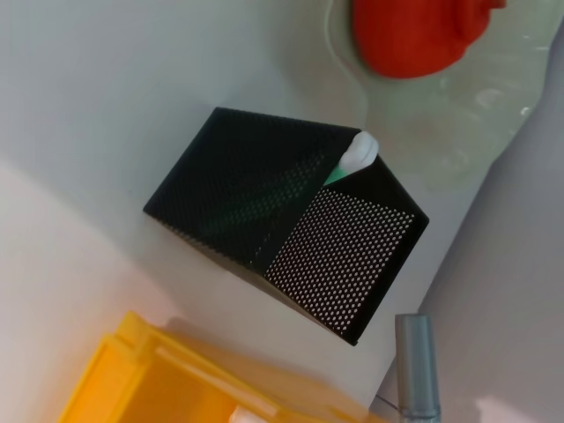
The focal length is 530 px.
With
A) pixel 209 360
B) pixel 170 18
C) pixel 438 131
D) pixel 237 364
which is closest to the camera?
pixel 209 360

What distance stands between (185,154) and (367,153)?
116 millimetres

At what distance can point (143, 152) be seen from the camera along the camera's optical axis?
10.82 inches

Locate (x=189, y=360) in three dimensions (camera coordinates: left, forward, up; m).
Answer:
(0.042, 0.228, -0.063)

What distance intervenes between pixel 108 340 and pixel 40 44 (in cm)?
13.6

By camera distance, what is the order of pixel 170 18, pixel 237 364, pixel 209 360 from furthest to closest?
pixel 237 364 > pixel 170 18 > pixel 209 360

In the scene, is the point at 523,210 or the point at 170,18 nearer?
the point at 170,18

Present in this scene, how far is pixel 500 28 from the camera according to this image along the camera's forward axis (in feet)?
1.30

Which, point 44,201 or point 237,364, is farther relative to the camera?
point 237,364

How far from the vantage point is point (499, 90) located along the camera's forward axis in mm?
418

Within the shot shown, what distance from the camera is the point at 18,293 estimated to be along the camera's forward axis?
0.830ft

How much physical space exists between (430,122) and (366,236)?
17.3 cm

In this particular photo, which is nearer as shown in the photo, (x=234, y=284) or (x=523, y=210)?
(x=234, y=284)

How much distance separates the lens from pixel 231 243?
223 millimetres

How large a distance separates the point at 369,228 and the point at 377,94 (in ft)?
0.43

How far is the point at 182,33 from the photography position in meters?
0.27

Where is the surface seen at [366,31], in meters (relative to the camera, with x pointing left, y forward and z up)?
(-0.047, 0.325, 0.110)

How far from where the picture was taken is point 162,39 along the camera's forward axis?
0.879 ft

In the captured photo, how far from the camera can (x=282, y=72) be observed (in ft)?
1.04

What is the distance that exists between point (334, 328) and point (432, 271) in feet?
0.75

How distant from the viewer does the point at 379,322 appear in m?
0.43

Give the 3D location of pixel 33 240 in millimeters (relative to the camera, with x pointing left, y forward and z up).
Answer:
(119, 251, -13)

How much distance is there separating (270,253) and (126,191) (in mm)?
105
